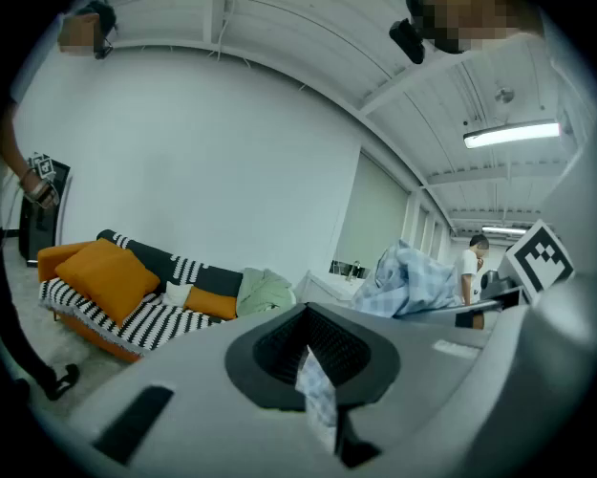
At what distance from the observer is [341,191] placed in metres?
1.484

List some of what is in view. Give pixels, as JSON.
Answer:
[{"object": "scrap", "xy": [317, 395]}]

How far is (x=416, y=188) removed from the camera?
2185mm

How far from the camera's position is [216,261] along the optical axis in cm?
107.3

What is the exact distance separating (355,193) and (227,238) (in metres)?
1.602

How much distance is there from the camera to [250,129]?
1069 mm

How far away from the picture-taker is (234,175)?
107.3 centimetres

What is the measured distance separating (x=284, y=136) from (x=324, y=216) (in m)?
0.880

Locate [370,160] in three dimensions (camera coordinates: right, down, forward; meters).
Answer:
(1.070, -1.179, 1.855)

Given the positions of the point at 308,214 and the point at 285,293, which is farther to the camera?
the point at 308,214

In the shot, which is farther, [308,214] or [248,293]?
[308,214]

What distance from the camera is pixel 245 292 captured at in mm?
1028

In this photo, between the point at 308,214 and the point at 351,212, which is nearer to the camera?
the point at 308,214

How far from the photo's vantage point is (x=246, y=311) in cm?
91.9

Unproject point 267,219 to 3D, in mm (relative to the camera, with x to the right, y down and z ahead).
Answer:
(-262, -168, 1212)

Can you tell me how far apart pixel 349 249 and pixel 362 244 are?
0.255 metres

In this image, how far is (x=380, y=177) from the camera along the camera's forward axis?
1.970 metres

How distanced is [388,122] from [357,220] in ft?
4.663
